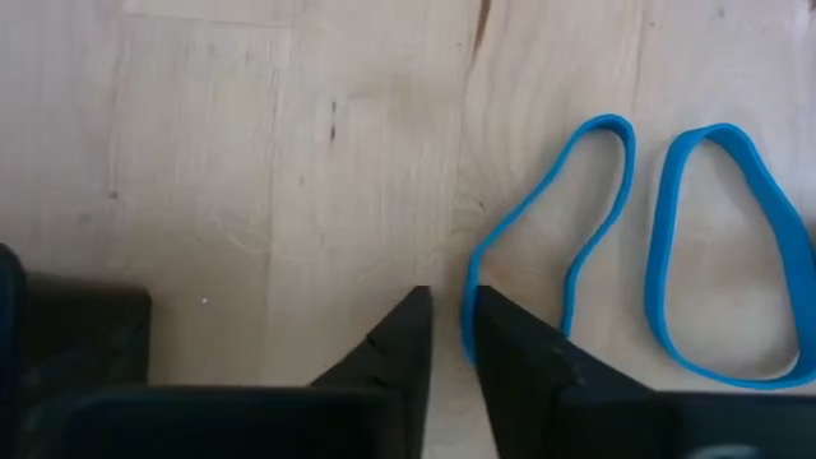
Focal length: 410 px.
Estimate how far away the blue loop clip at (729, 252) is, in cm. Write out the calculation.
Actual size ≈ 6.6 cm
Endpoints: (729, 125), (729, 383)
Size in pixels = 383 − 125 = 258 px
Distance from the camera = focal length × actual size ÷ size in pixels = 410 × 6.6 ÷ 258 = 10.5 cm
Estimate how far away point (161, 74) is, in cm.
10.6
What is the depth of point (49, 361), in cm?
6.8
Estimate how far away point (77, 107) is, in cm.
10.6
